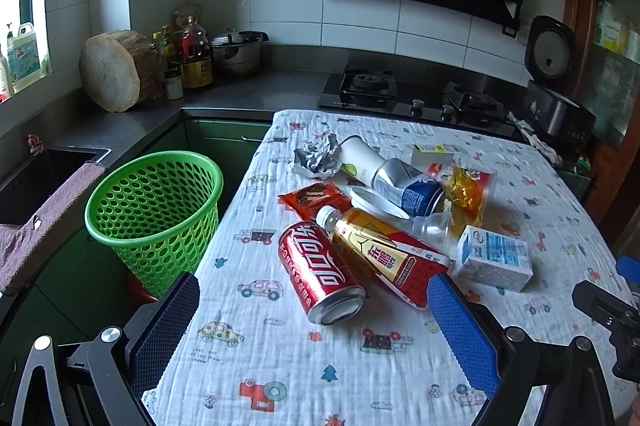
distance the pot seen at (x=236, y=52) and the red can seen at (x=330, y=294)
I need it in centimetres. 102.8
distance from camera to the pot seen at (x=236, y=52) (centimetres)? 98.1
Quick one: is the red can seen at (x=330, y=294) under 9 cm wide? Yes
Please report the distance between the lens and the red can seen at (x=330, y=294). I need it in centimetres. 24.8
